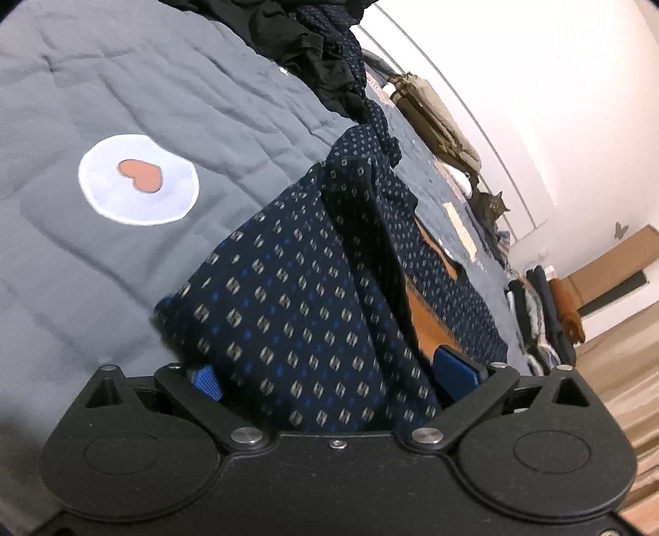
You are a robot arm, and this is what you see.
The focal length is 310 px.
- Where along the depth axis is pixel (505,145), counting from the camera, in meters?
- 1.51 m
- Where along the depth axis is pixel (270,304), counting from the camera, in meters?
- 0.12 m
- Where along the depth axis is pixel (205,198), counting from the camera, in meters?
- 0.16 m
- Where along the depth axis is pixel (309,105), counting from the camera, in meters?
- 0.38 m
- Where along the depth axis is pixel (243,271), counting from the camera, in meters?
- 0.12 m
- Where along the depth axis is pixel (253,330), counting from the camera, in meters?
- 0.11 m
